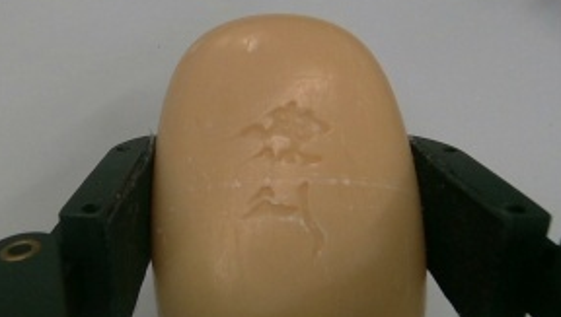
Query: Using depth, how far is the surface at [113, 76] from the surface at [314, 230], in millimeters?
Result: ~134 millimeters
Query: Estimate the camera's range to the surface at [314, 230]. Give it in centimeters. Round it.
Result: ~8 centimeters
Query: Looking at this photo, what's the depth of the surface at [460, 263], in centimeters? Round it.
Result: ~8 centimeters
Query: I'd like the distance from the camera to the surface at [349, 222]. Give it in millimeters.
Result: ~77 millimeters
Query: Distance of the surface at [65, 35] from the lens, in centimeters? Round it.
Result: ~18 centimeters
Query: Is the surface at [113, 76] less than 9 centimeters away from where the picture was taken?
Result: no
